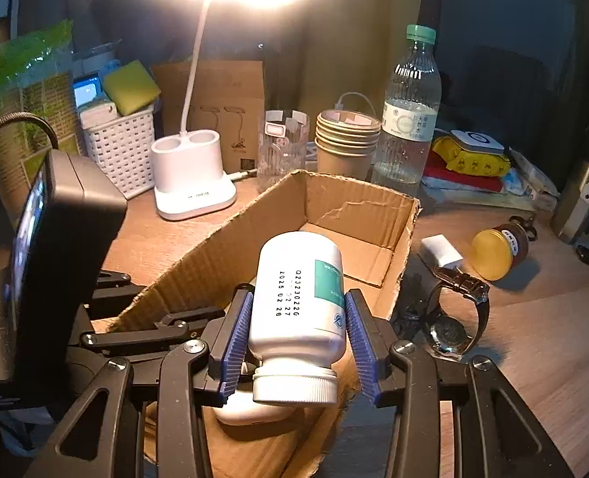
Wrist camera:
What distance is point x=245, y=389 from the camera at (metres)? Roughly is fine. 0.14 m.
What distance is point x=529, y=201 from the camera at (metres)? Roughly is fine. 0.36 m.
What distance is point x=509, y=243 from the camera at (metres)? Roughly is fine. 0.21 m.
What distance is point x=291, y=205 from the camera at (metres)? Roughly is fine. 0.27 m.
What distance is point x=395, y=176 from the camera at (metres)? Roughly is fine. 0.29 m.
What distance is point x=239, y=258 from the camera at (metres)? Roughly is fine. 0.22 m.
